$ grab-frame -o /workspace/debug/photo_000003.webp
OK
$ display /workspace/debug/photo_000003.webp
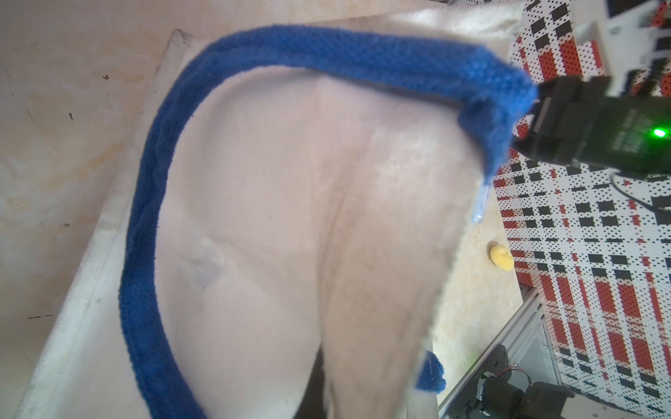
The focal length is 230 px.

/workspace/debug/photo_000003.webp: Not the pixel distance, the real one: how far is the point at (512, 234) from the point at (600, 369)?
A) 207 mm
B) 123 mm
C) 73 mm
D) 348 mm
D
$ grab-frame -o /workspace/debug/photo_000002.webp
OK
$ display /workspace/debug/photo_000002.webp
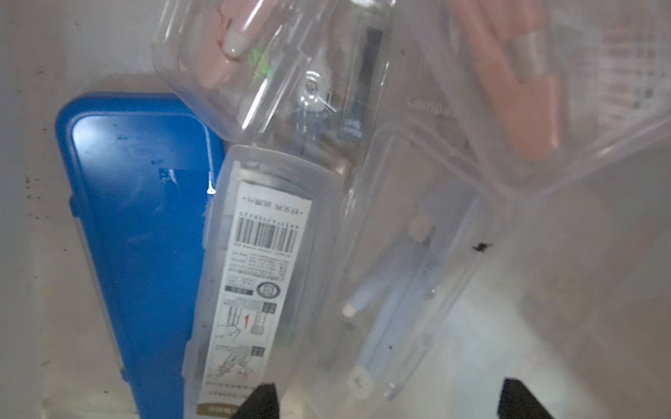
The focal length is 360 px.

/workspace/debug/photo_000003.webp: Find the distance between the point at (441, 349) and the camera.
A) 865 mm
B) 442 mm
B
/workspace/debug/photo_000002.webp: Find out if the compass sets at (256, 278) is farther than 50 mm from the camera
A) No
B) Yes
B
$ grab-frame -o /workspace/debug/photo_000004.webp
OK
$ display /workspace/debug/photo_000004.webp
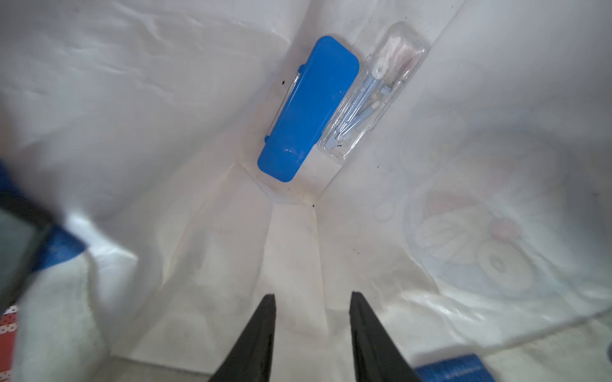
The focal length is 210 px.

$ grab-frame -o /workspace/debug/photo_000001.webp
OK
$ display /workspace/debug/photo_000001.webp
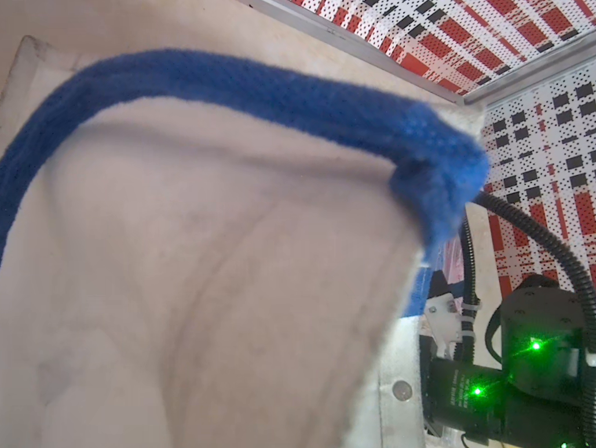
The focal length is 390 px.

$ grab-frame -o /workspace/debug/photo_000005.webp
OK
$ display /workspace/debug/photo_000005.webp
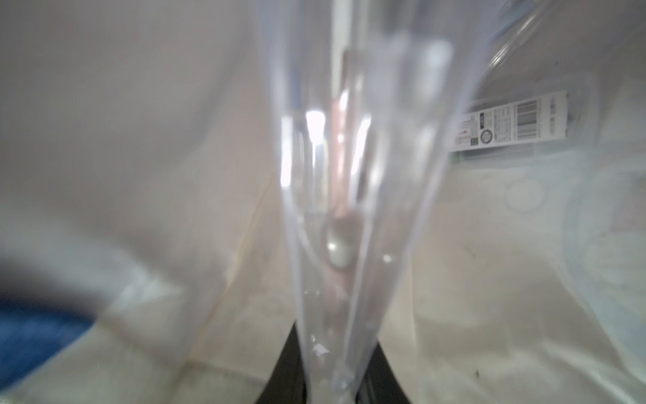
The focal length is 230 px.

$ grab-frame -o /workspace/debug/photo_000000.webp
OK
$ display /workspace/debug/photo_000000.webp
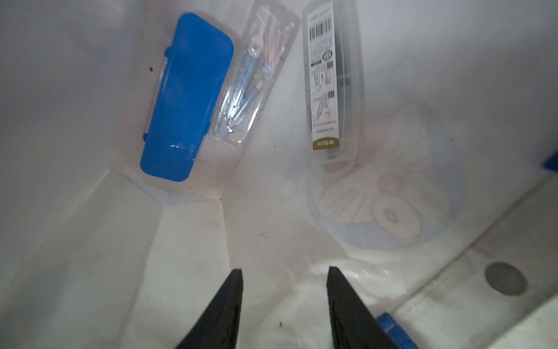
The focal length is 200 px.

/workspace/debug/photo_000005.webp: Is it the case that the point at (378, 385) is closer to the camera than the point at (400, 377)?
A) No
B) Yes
B
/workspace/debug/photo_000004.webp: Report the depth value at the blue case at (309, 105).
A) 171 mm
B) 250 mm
B
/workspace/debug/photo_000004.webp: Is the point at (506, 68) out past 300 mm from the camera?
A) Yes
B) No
B
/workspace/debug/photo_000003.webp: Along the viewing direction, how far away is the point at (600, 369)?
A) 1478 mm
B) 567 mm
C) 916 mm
B
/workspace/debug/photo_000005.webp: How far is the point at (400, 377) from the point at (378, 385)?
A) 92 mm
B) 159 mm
B
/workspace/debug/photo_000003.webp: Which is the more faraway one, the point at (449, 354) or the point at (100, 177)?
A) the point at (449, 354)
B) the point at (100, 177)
A
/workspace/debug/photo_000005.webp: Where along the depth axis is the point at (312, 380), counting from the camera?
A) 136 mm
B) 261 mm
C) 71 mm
C
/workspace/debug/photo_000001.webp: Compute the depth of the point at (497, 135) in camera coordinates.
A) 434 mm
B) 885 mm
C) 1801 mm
B
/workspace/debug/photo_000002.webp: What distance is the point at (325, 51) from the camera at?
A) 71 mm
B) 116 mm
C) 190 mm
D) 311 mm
B
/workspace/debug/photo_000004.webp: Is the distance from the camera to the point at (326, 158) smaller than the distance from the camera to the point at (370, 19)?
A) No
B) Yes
A
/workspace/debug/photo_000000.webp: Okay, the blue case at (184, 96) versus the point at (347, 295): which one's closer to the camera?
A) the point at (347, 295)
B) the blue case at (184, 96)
A
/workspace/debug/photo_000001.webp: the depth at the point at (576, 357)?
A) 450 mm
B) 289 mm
B
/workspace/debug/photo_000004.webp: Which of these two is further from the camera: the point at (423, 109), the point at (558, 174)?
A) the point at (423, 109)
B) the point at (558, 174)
A
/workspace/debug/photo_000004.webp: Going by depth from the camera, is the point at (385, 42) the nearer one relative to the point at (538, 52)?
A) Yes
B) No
B
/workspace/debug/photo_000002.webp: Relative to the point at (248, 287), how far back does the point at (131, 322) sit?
22 mm
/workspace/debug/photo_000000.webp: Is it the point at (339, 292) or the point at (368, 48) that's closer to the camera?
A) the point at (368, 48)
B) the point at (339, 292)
B
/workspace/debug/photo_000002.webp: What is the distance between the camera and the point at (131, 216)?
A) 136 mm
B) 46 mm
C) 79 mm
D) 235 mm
A
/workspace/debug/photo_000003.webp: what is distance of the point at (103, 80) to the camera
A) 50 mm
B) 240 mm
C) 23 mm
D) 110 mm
B
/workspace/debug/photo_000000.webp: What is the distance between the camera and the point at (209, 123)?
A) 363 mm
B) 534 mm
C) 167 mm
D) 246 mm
D
